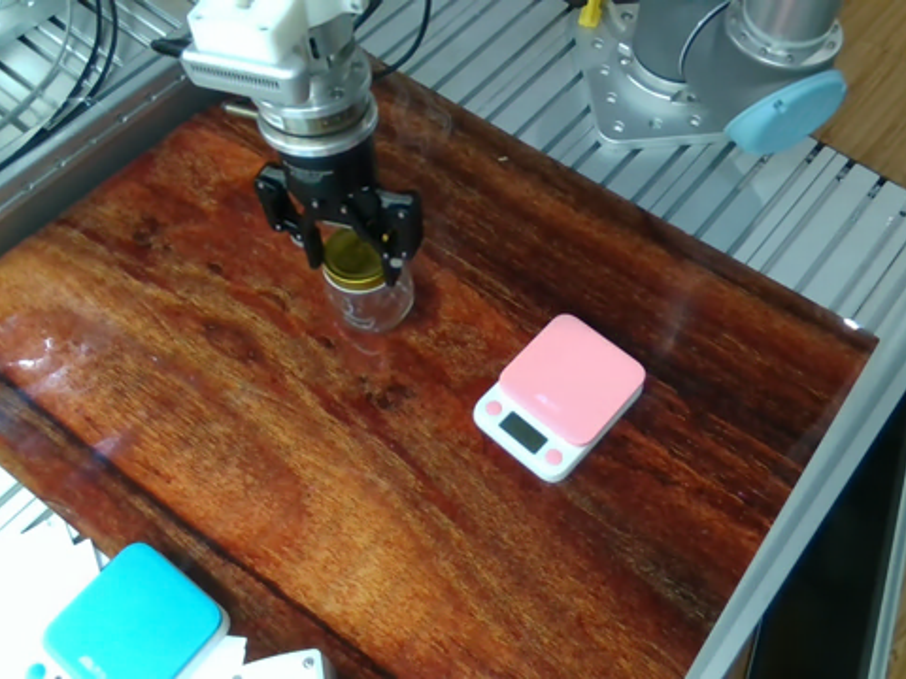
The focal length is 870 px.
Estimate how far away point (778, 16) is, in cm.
78.4
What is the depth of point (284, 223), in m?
0.755
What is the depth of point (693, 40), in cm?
90.1
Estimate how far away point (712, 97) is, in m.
0.896
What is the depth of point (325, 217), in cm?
73.0
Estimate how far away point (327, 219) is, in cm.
73.1
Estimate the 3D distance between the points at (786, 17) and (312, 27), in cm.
44.0
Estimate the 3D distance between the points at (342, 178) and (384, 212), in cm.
7.6
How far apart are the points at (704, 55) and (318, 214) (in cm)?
43.7
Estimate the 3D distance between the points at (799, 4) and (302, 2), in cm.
44.9
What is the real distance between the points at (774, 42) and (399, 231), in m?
0.396
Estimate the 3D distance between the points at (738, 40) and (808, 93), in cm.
8.3
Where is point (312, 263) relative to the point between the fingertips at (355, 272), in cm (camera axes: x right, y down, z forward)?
-3.8, -0.8, -0.7
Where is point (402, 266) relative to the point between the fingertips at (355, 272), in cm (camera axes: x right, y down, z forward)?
4.6, -0.3, -2.4
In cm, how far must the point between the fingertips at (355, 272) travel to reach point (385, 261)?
5.5
